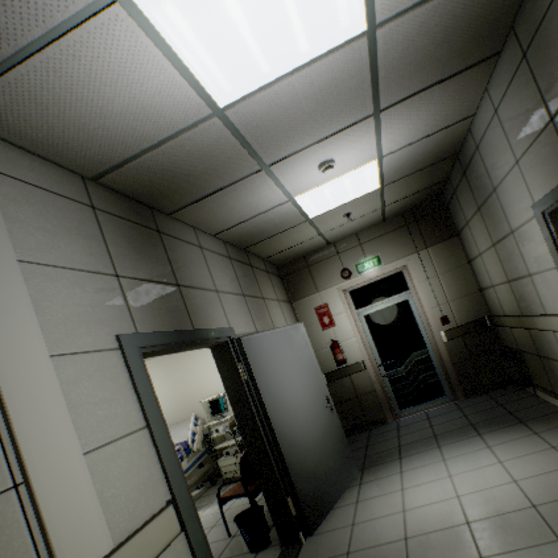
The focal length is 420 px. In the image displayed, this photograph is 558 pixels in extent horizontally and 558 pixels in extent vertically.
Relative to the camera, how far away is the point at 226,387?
4.05 m

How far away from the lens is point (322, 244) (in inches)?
289

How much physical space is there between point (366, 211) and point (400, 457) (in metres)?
3.46

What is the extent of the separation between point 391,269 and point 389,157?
300 cm

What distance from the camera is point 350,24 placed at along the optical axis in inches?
97.5

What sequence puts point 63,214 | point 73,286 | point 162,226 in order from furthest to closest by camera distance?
point 162,226, point 63,214, point 73,286

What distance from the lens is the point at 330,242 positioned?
738 cm

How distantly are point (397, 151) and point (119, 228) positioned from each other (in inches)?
114

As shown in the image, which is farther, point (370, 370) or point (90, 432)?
point (370, 370)

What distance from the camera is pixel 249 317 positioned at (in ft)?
16.5

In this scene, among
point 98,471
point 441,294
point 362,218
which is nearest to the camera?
point 98,471

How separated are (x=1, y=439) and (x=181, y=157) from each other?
2.15m

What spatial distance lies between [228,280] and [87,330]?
2606 mm

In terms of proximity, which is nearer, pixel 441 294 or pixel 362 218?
pixel 362 218

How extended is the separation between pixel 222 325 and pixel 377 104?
7.68 feet

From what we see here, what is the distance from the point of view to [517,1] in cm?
283

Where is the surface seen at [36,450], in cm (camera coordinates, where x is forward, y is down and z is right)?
(167, 70, -98)

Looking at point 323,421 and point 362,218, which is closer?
point 323,421

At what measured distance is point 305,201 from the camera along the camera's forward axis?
493 centimetres

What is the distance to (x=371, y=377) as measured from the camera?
23.5ft

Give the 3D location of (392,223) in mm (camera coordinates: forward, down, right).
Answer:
(7358, -913, 1960)

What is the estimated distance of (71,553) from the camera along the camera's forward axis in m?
1.60

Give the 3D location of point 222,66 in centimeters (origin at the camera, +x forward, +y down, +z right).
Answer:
(242, -112, -30)
